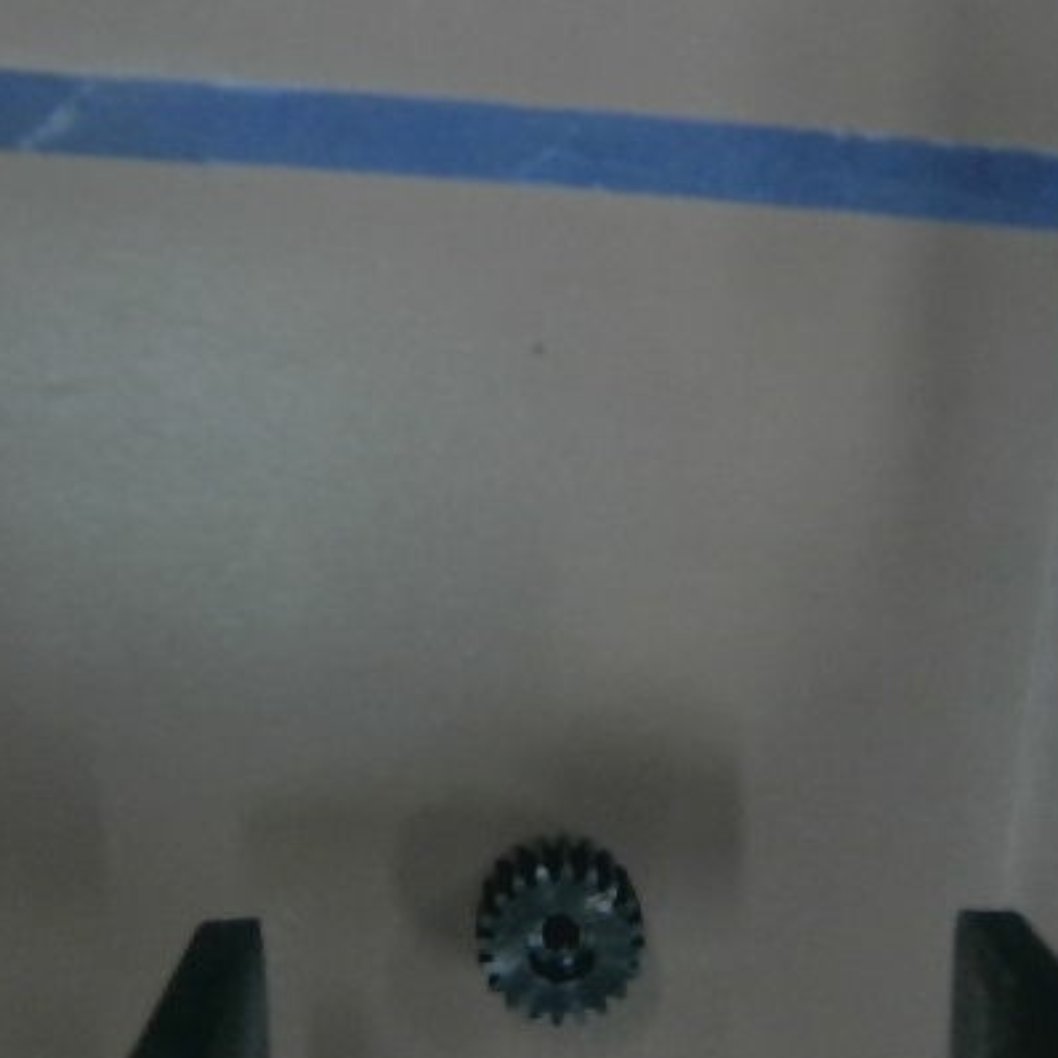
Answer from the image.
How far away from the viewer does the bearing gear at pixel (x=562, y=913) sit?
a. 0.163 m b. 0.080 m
a.
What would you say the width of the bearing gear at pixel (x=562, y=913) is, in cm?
2.1 cm
